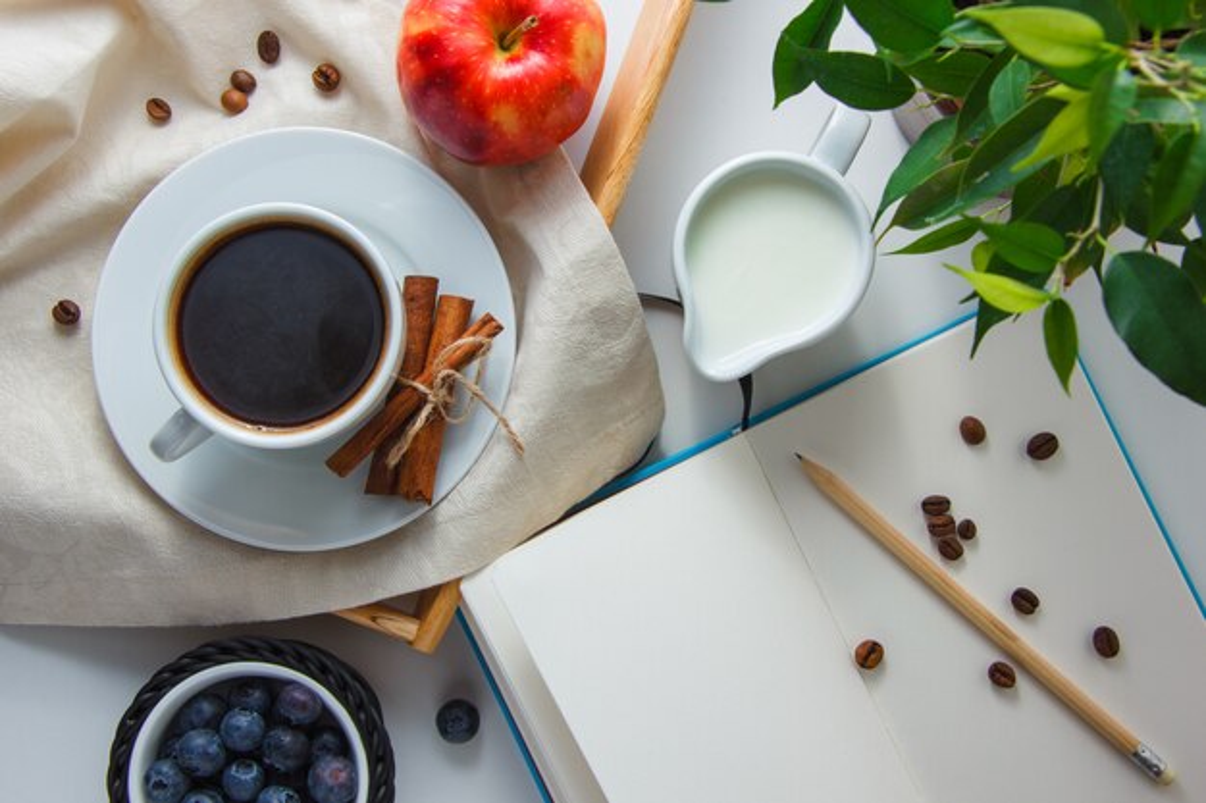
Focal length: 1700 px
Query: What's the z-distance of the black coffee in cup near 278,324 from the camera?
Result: 59.7 cm
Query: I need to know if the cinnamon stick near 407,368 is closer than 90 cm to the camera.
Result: yes
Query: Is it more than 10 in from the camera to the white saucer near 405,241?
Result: yes
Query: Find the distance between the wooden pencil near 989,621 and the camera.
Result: 63.7 cm
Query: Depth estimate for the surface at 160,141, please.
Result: 62.8 cm
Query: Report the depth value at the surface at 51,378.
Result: 62.1 cm
